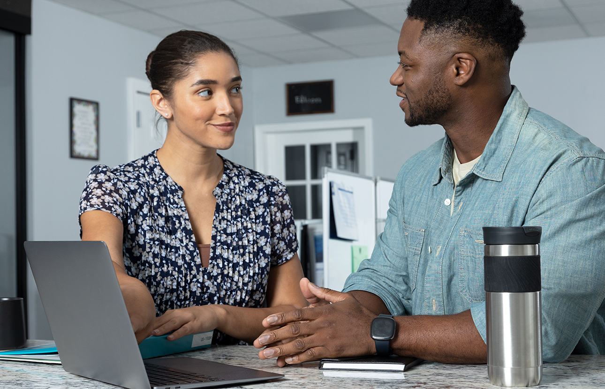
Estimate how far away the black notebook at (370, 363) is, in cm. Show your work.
Opposite edges: (319, 361), (418, 363)
Actual size ≈ 16.2 cm
Size in pixels = sqrt((418 - 319)^2 + (363 - 361)^2) = 99 px
Focal length ≈ 630 px
Distance = focal length * actual size / size in pixels = 630 * 16.2 / 99 = 103.1 cm
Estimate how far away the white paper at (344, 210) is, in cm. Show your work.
Opposite edges: (339, 184), (346, 239)
Actual size ≈ 31.7 cm
Size in pixels = sqrt((346 - 339)^2 + (239 - 184)^2) = 55 px
Distance = focal length * actual size / size in pixels = 630 * 31.7 / 55 = 363.1 cm
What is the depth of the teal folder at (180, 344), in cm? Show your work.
Opposite edges: (139, 349), (212, 335)
Actual size ≈ 14.8 cm
Size in pixels = sqrt((212 - 139)^2 + (349 - 335)^2) = 74 px
Distance = focal length * actual size / size in pixels = 630 * 14.8 / 74 = 126.0 cm
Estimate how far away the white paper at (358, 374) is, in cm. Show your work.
Opposite edges: (323, 374), (404, 376)
Actual size ≈ 12.9 cm
Size in pixels = sqrt((404 - 323)^2 + (376 - 374)^2) = 81 px
Distance = focal length * actual size / size in pixels = 630 * 12.9 / 81 = 100.3 cm
